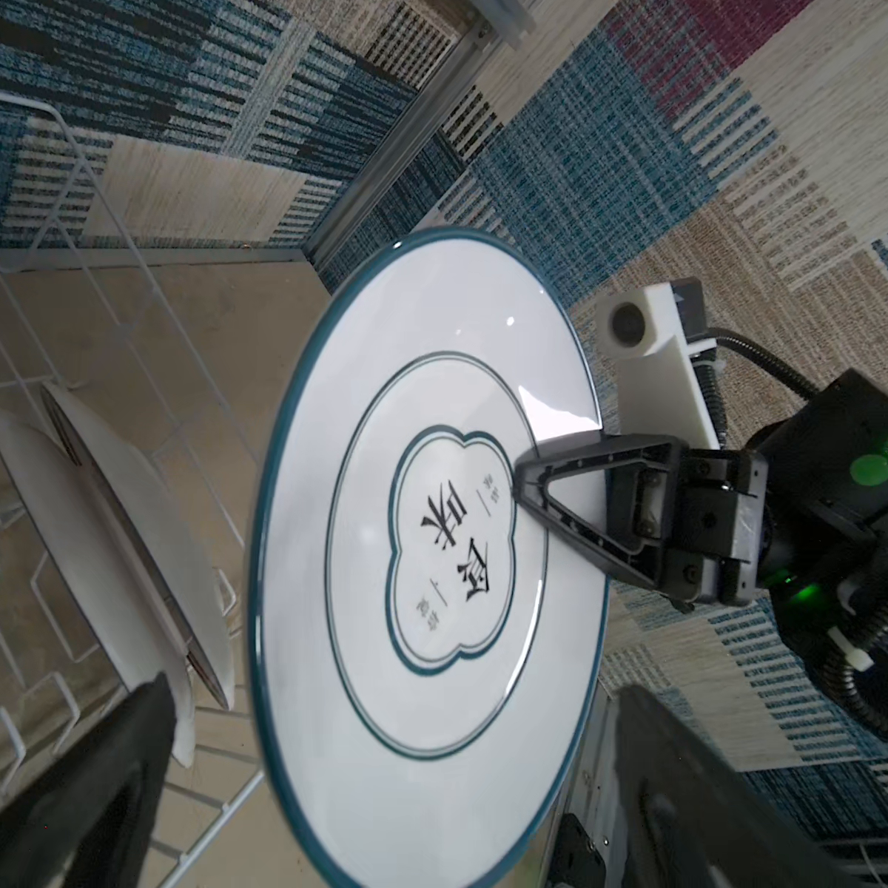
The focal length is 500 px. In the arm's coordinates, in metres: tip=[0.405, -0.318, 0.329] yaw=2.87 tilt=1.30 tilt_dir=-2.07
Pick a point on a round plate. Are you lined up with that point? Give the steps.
Round plate: pixel (428, 618)
Spot straight below the gripper: (296, 751)
Offset right in the picture ~ 0.045 m
Offset up in the picture ~ 0.043 m
Picture right, in the arm's axes = (cos(yaw), sin(yaw)) = (cos(2.87), sin(2.87)) = (-0.963, 0.268)
Picture up, in the arm's axes = (-sin(yaw), cos(yaw)) = (-0.268, -0.963)
Move = offset right * picture right + offset up * picture up = 0.045 * (-0.963, 0.268) + 0.043 * (-0.268, -0.963) = (-0.055, -0.029) m
New position = tip + move = (0.405, -0.318) + (-0.055, -0.029) = (0.350, -0.347) m
Length of the move = sqrt((-0.055)**2 + (-0.029)**2) = 0.062 m
Lined up (within 0.02 m)? 0.062 >= 0.02, so no
